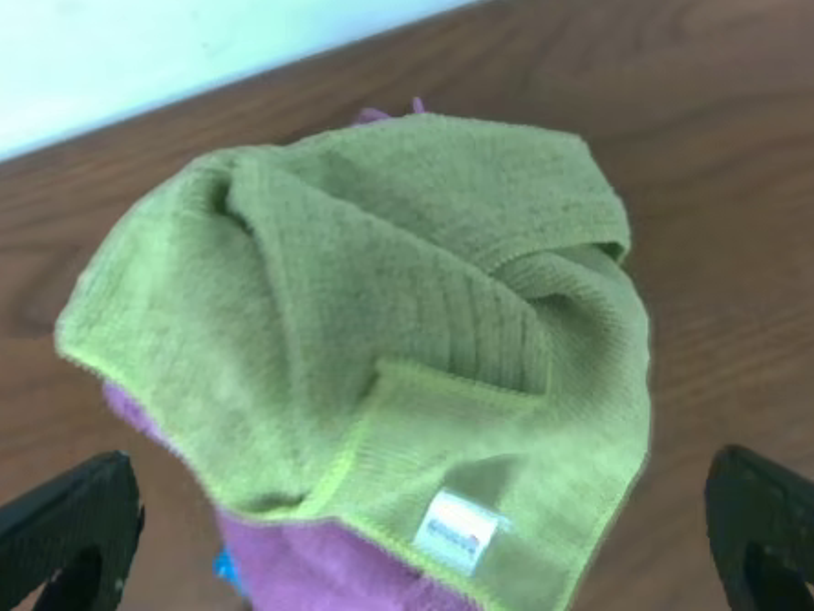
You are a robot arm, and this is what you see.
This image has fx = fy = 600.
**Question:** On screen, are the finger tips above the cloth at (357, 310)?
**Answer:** no

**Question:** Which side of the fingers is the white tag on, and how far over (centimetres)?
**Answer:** right 1.4

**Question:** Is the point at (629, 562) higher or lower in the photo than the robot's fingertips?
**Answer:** lower

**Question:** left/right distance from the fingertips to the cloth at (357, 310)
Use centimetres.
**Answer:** left 1.4

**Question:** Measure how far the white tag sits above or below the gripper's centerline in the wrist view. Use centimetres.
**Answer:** down 6.8

